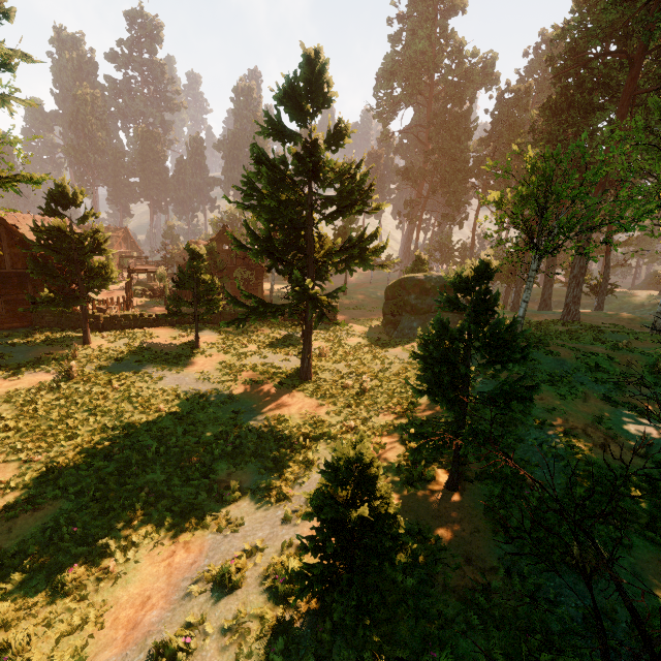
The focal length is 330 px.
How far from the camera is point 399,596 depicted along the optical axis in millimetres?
6371

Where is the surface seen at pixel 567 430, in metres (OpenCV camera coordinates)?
(8.12, 3.41, 11.32)

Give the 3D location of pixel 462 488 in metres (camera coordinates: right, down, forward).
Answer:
(3.62, 4.33, 9.08)

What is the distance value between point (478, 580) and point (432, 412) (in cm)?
710

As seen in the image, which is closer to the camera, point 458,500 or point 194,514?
point 458,500

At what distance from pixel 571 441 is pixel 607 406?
15.5 feet

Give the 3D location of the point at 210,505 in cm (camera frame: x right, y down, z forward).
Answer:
(-360, 523, 988)

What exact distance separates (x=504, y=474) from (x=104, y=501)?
464 inches

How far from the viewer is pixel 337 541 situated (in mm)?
5094

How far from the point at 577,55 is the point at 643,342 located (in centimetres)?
2640

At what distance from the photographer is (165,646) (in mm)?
5676

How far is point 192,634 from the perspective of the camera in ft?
19.2

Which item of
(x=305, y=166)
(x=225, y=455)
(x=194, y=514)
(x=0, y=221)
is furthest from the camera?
(x=0, y=221)

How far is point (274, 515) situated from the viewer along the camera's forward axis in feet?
29.6

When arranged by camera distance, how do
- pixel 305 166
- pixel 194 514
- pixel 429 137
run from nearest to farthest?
pixel 194 514, pixel 305 166, pixel 429 137

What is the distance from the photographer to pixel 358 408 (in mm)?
14609

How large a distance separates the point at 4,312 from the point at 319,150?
22.5 m

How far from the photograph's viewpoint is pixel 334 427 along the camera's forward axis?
13.3m

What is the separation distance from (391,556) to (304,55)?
51.7ft

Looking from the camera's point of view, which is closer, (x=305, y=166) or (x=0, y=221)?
(x=305, y=166)

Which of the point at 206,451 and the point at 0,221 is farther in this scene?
the point at 0,221

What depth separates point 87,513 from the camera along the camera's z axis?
370 inches

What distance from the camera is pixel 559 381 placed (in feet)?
49.1
